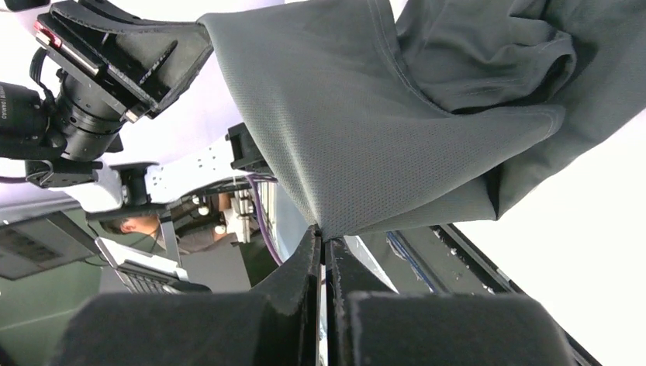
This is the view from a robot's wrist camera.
- Find the distance between point (481, 17) and the camera.
A) 25 cm
B) 54 cm
- A
- Nearer to camera: point (561, 233), or point (338, 170)?
A) point (338, 170)
B) point (561, 233)
- A
- How far does point (147, 22) lie from the point of view of this shot?
A) 10 cm
B) 46 cm
C) 28 cm
D) 17 cm
- C
- Tell me the distance between the camera and point (326, 42).
A) 25 cm
B) 35 cm
C) 13 cm
D) 18 cm
- A
- Next: point (488, 297) or point (393, 201), which is closer to the camera?
A) point (393, 201)
B) point (488, 297)
- B
